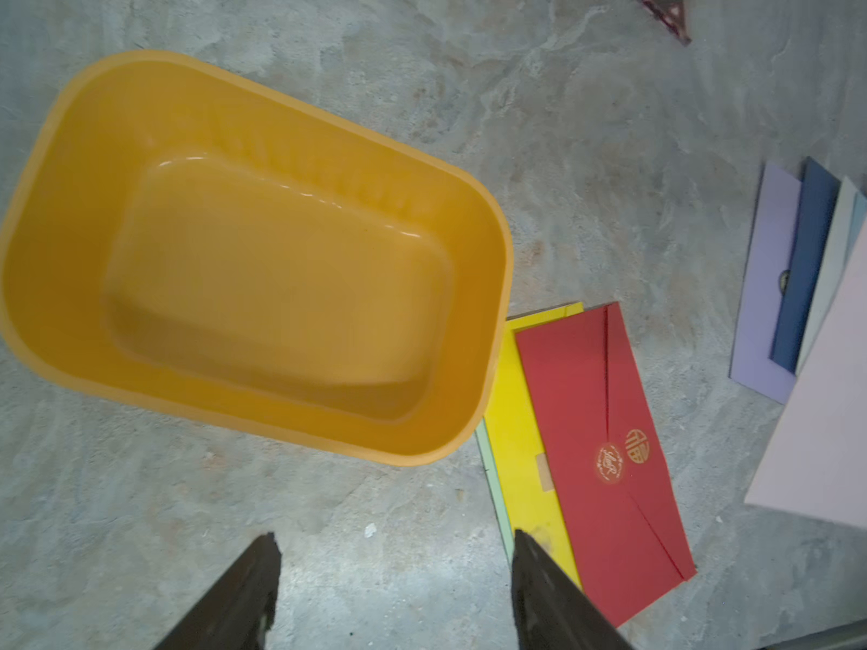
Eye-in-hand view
<question>If I draw an arrow from the gripper to the red envelope at [608, 466], does it point right or left?</question>
<answer>right</answer>
<question>If the image centre were the origin and the x-axis pointed right, would the red envelope at [608, 466]'s x value be positive or negative?</question>
<answer>positive</answer>
